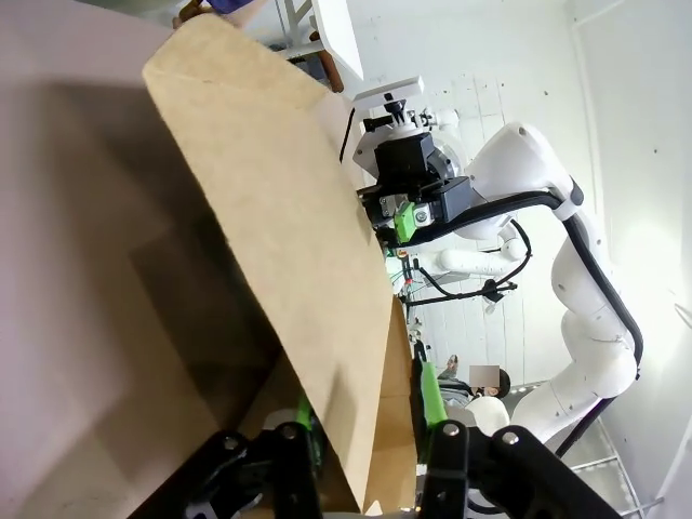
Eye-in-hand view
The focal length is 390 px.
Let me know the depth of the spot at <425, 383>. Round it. Approximately 0.13 m
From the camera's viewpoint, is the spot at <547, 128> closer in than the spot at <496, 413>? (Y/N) N
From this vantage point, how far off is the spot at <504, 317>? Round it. Approximately 3.47 m
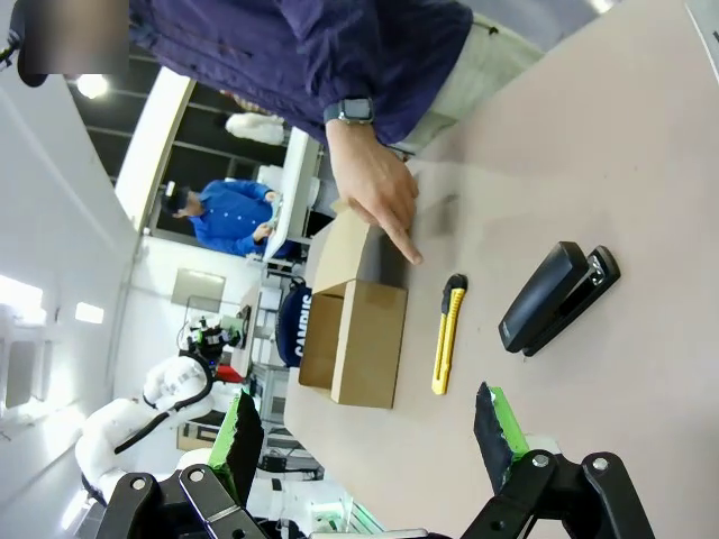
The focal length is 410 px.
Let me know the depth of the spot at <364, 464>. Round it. Approximately 0.63 m
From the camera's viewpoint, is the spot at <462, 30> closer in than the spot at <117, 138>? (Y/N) Y
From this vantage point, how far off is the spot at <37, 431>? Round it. Approximately 2.50 m
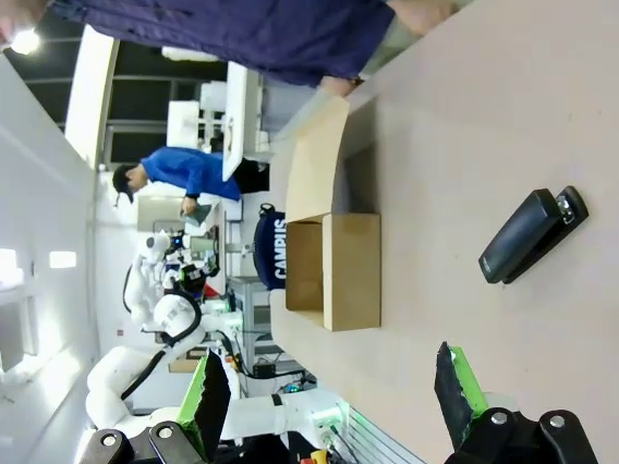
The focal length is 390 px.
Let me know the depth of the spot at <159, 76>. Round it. Approximately 6.00 m
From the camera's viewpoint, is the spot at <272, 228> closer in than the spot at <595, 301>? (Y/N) N
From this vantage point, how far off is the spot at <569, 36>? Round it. Approximately 0.28 m
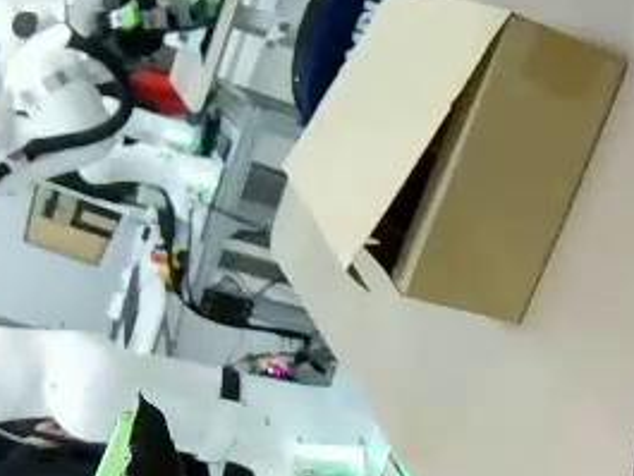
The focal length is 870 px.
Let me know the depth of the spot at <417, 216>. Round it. Approximately 0.52 m
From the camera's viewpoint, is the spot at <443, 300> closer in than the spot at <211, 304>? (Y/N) Y
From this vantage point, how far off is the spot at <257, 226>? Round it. Approximately 2.55 m
